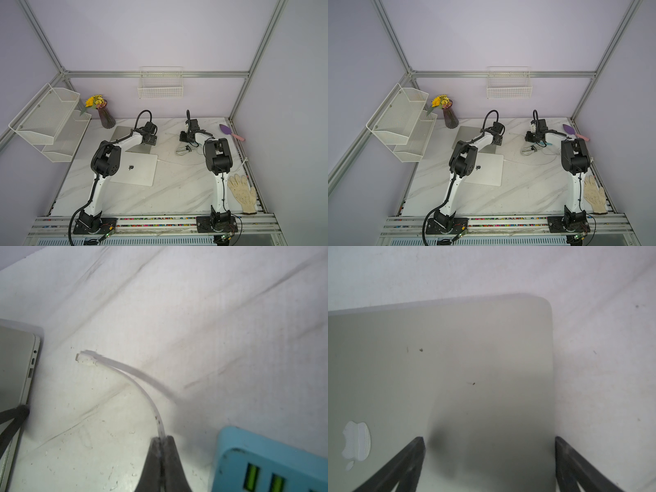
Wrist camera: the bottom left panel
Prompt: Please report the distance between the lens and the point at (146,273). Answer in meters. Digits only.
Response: 0.135

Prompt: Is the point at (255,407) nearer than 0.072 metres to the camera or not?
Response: Nope.

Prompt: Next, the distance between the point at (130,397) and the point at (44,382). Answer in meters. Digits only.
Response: 0.134

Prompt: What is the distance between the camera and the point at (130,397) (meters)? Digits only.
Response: 0.128

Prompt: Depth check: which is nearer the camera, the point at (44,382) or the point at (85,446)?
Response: point at (85,446)

